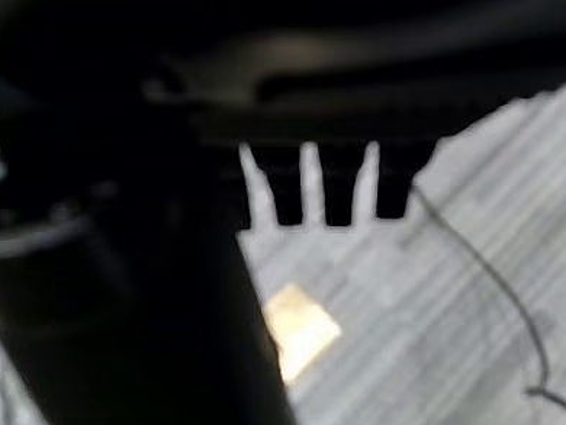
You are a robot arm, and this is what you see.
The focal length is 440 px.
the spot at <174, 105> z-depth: 6.5 cm
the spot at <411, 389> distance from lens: 63.1 cm
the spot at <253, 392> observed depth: 9.2 cm
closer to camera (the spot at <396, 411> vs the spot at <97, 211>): the spot at <97, 211>
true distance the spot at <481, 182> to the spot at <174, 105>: 76.4 cm
